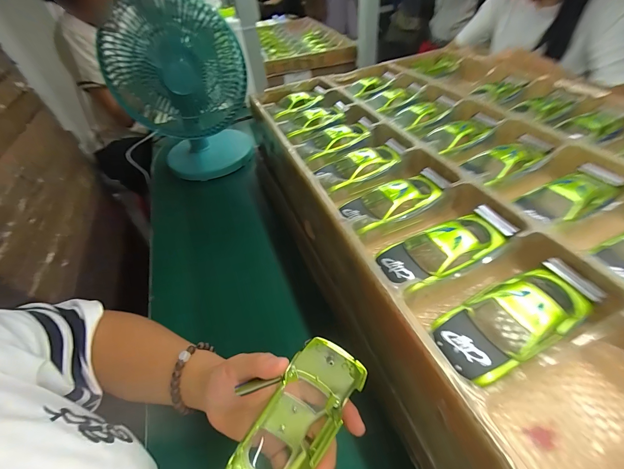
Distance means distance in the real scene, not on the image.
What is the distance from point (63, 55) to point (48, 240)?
63.9cm

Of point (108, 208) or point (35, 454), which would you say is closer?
point (35, 454)

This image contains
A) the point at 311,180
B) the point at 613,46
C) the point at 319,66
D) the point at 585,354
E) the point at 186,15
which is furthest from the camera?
the point at 319,66

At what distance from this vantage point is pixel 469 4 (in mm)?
1870

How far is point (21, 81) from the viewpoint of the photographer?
0.824 meters

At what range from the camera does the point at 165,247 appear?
881 millimetres

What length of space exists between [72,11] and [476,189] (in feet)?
4.642

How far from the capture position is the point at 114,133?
43.76 inches

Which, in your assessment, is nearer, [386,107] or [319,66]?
[386,107]

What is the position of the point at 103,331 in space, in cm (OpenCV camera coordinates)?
(-23.6, 10.9, 32.1)

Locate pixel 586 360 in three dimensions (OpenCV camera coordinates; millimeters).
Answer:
(203, 93, 210)

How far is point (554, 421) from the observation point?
18.4cm

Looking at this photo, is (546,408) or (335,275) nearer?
(546,408)

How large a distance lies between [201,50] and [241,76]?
0.132m

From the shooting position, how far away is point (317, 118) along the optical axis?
47.2 centimetres

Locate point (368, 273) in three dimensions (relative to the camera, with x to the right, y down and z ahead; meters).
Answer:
(0.046, 0.032, 0.230)

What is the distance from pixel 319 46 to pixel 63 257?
106.0 cm

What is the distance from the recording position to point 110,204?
1.064 m

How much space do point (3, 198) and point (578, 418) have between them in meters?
0.974

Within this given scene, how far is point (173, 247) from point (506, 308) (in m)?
0.888

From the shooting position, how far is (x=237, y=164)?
63.6cm

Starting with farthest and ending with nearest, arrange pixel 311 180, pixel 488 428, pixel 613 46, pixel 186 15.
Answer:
pixel 613 46 → pixel 186 15 → pixel 311 180 → pixel 488 428

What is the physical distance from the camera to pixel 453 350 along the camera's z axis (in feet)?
0.664
